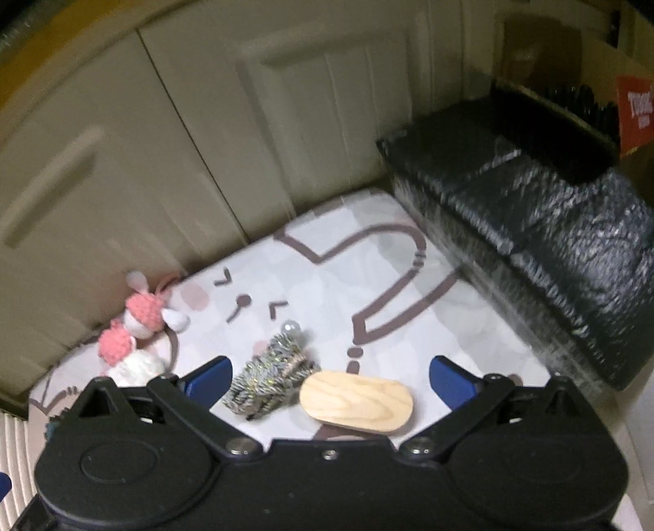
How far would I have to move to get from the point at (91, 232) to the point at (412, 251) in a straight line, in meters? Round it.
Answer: 0.36
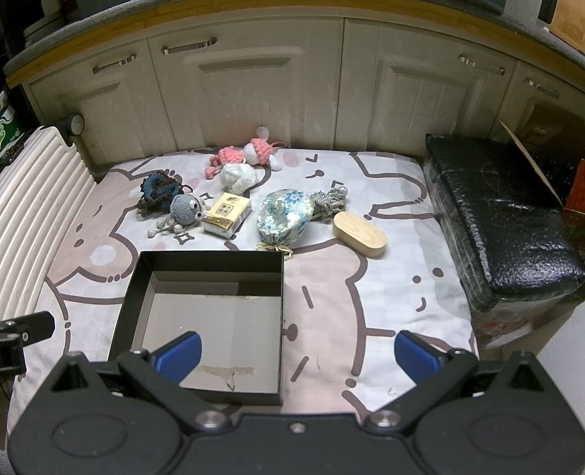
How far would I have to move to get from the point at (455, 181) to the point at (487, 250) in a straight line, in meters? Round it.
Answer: 0.14
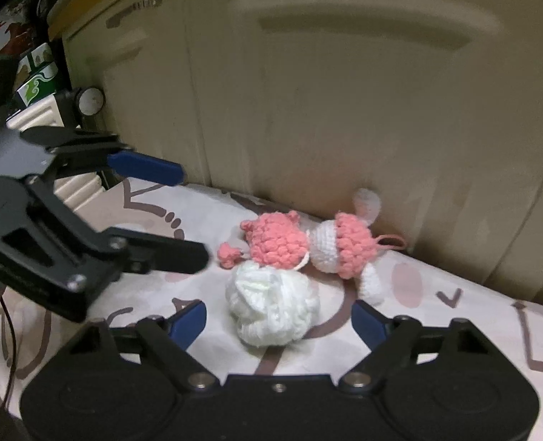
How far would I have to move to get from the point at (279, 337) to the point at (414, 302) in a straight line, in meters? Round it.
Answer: 0.12
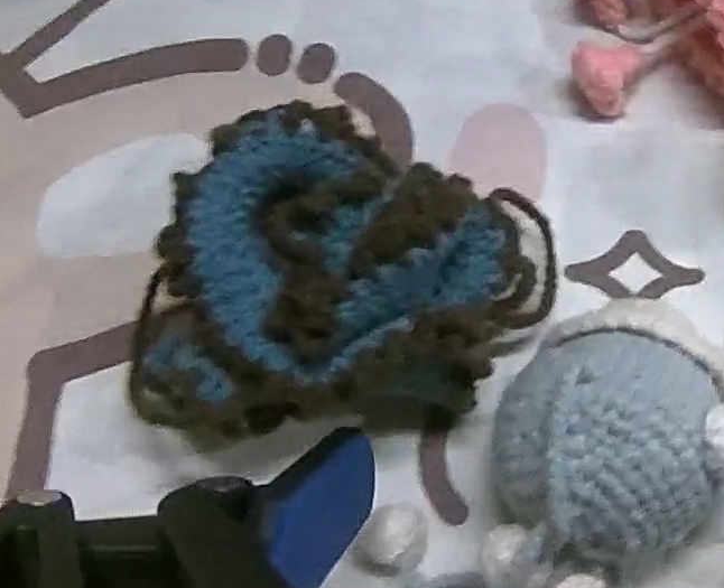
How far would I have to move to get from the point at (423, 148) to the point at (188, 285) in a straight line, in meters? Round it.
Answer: 0.09
